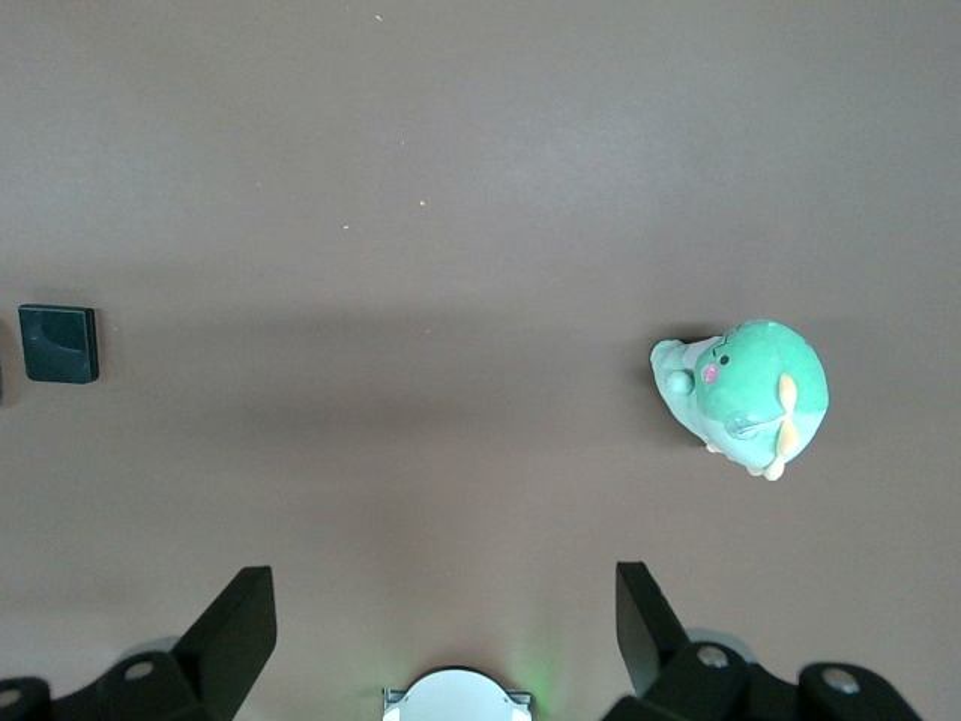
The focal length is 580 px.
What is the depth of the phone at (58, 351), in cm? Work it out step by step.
Actual span ≈ 8.4 cm
Endpoints: (58, 307), (58, 382)
Apparent span = 382 - 307 = 75 px
Depth = focal length * actual span / apparent span = 580 * 8.4 / 75 = 65.0 cm
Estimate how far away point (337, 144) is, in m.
0.589
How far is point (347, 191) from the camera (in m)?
0.599
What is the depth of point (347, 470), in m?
0.669
